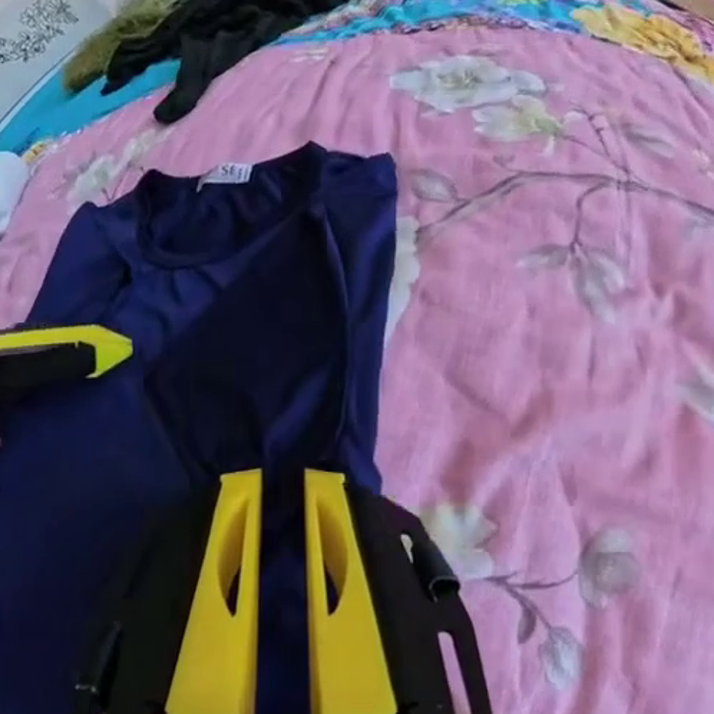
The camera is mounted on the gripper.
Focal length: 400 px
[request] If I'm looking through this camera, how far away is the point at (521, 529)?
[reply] Approx. 0.163 m
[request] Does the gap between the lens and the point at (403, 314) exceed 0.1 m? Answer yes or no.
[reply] Yes
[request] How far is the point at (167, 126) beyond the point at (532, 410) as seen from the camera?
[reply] Approx. 0.246 m
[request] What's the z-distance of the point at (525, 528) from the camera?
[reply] Approx. 0.163 m
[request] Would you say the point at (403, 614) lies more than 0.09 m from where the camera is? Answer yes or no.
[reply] No
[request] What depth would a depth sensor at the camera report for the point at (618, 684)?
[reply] Approx. 0.118 m
